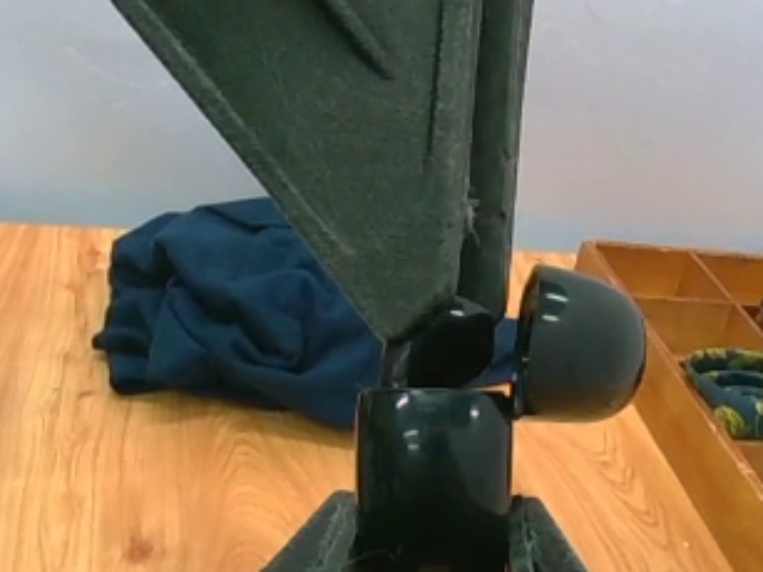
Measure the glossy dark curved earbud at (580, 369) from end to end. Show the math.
Actual span ~ 1.9 cm
Edges: (578, 420), (584, 276)
Span in pixels = sqrt((584 - 578)**2 + (420 - 276)**2) = 144 px
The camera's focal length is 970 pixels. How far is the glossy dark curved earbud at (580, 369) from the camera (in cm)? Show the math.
Distance = focal length * actual span / span in pixels = 970 * 1.9 / 144 = 12.8 cm
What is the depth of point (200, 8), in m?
0.14
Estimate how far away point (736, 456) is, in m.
0.52
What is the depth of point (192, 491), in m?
0.48
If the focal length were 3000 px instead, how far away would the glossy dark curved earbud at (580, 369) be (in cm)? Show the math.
Distance = focal length * actual span / span in pixels = 3000 * 1.9 / 144 = 39.6 cm
